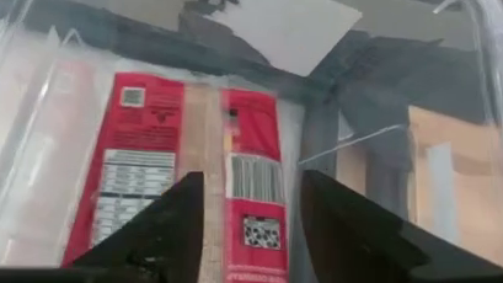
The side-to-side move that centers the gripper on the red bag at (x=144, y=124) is 4.9 cm left.
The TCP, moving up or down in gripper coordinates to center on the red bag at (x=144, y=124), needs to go 2.6 cm down.
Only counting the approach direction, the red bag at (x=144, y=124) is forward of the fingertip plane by 11.2 cm.
